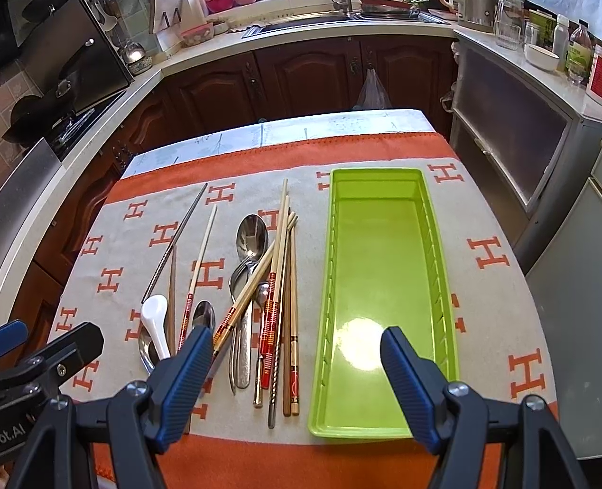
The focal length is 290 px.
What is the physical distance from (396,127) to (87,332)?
1.800 ft

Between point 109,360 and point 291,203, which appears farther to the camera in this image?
point 291,203

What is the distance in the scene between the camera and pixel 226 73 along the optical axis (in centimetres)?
89.1

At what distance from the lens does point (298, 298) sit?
0.31 metres

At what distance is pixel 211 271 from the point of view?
0.35 meters

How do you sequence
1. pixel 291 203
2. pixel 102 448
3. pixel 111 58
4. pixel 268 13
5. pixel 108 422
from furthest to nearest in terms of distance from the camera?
1. pixel 268 13
2. pixel 111 58
3. pixel 291 203
4. pixel 102 448
5. pixel 108 422

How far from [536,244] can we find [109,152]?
119.2 centimetres

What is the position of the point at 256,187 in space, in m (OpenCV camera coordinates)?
(-0.068, -0.088, 0.437)

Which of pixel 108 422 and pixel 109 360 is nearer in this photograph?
pixel 108 422

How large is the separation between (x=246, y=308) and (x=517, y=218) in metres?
0.79

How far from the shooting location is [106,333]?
31.6 cm

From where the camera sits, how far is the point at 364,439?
0.21 metres

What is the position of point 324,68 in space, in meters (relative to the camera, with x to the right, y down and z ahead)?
(0.086, -0.628, 0.894)

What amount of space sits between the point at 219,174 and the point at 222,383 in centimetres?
34.3

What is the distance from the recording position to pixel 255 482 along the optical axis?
195mm

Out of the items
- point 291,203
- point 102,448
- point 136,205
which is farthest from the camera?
point 136,205

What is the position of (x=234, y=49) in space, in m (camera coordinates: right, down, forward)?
(-0.225, -0.675, 0.820)

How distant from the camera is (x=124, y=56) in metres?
0.83

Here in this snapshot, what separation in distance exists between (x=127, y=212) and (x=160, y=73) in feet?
2.28

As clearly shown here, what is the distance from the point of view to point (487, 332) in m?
0.25

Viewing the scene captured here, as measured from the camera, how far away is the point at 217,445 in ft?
0.72

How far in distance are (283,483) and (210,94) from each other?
113.1 cm

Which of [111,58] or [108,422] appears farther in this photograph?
[111,58]
